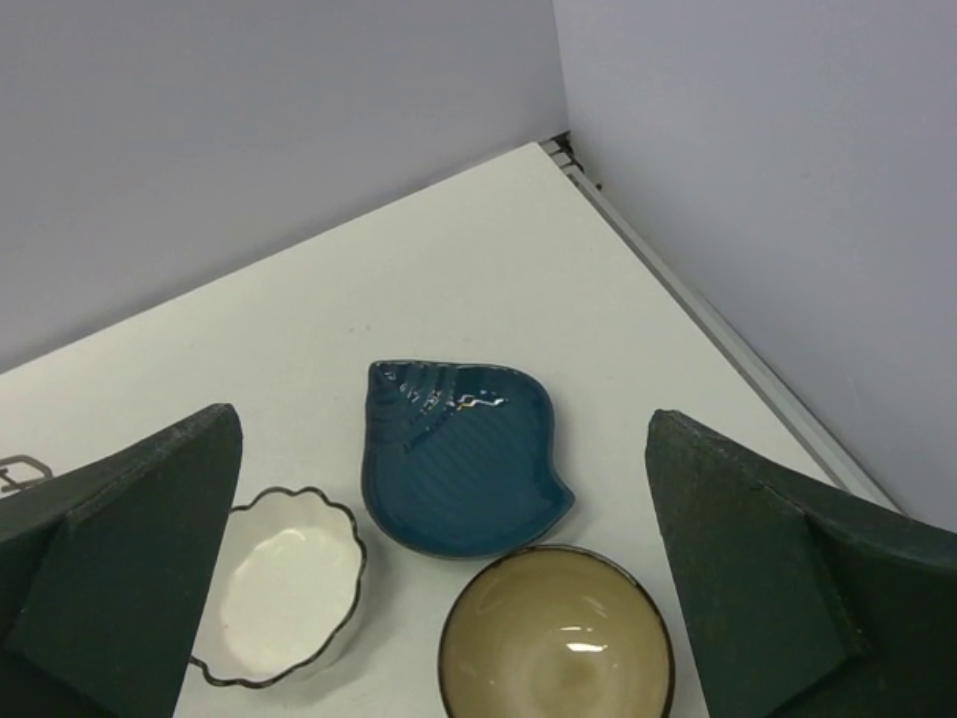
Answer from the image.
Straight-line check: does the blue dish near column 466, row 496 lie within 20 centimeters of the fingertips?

No

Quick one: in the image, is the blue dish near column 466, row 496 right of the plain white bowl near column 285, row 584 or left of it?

Right

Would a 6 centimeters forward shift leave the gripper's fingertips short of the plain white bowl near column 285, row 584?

Yes

